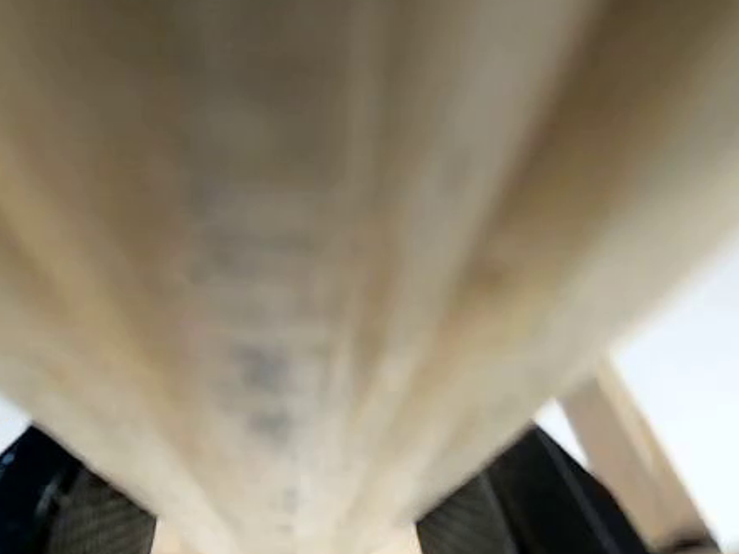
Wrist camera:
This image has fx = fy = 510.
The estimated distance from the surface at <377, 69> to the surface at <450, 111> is 6 mm.
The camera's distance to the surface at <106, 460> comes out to 59 mm.
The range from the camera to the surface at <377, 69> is 38 mm.
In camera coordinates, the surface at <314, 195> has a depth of 40 mm.
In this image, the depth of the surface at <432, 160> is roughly 41 mm.
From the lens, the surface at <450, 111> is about 40 mm away.
